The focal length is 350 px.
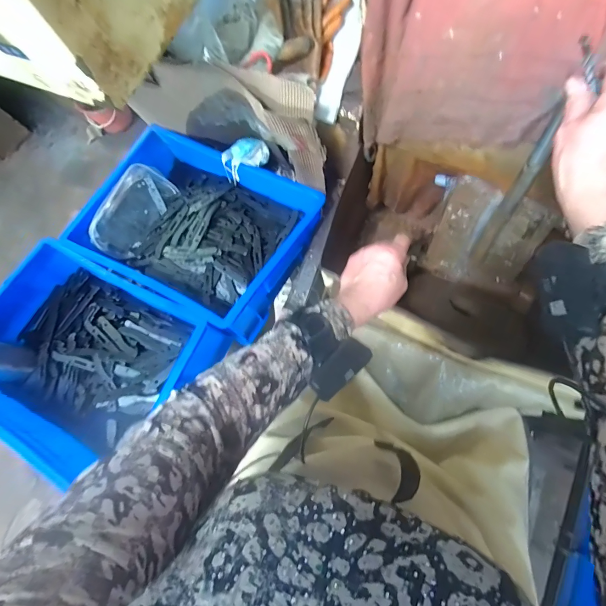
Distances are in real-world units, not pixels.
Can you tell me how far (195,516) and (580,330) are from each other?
0.30 meters

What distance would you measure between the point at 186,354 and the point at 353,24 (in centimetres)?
60.3

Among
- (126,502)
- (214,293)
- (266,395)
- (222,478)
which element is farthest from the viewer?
(214,293)

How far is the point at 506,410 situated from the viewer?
618 millimetres

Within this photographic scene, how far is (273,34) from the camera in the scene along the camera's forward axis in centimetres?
47.7

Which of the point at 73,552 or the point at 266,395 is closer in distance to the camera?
the point at 73,552

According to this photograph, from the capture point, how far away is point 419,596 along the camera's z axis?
0.20 metres

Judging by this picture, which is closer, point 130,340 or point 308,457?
point 308,457

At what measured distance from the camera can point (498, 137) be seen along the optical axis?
40.6 cm

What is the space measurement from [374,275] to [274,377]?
6.88 inches

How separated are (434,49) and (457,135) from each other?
108 millimetres

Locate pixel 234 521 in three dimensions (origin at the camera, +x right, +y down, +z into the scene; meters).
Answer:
(-0.043, 0.136, 0.237)

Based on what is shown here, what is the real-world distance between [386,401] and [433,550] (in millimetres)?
398

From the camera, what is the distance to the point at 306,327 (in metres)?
0.38

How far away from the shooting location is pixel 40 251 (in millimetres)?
682

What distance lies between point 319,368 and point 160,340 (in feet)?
1.42

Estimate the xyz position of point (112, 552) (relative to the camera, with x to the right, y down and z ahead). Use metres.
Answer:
(-0.103, 0.135, 0.209)

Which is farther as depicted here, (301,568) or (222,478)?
(222,478)

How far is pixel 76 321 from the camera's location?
71.8 cm

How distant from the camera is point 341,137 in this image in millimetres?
574

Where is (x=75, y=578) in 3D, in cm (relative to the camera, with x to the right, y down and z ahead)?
(-11.3, 13.7, 19.5)

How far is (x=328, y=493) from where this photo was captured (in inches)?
10.05

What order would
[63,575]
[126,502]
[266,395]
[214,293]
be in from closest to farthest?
[63,575], [126,502], [266,395], [214,293]
